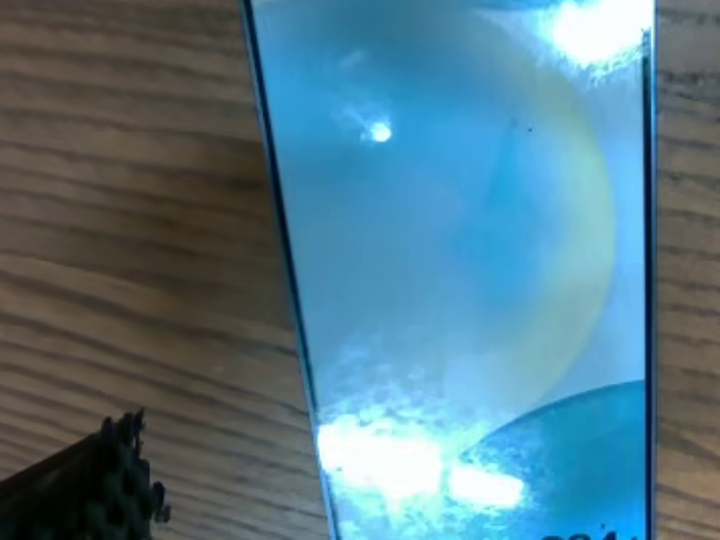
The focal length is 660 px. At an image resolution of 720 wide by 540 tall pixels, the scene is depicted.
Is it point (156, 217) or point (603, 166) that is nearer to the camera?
point (603, 166)

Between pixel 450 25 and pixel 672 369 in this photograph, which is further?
pixel 672 369

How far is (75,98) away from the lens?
14.2cm

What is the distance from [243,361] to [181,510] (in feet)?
0.148

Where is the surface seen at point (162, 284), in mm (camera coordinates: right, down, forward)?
(-42, 3, 153)

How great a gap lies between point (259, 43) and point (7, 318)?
0.088 meters

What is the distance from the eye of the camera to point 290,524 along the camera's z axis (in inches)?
6.69

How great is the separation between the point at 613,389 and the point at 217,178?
95 mm

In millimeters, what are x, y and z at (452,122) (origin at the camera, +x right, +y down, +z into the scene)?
(17, -28, 122)

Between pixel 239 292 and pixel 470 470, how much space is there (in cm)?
6.5

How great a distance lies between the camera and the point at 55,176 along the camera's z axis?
0.486 feet

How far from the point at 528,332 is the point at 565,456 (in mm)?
31

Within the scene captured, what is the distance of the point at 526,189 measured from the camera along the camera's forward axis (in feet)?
0.407

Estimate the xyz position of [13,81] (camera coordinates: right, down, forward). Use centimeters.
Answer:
(-6.9, -3.8, 14.3)

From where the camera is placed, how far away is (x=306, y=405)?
0.158m

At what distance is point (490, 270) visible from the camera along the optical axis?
13.0 centimetres

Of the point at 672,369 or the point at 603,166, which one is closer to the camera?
the point at 603,166

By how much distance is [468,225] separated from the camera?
0.128 metres

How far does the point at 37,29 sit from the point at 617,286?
5.01 inches

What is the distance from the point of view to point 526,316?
13.3cm

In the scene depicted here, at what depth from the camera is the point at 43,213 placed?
15.1 cm
